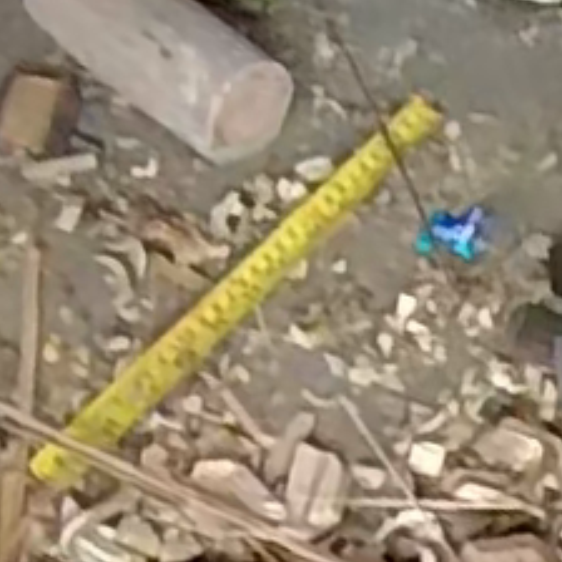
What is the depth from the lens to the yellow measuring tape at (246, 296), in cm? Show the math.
Edge pixels: (45, 480), (433, 105)
True size across the line of sight ≈ 26.0 cm
Apparent size = √((433 - 45)² + (480 - 105)²) = 540 px
Focal length ≈ 1480 px
Distance = focal length × true size / apparent size = 1480 × 26.0 / 540 = 71.3 cm
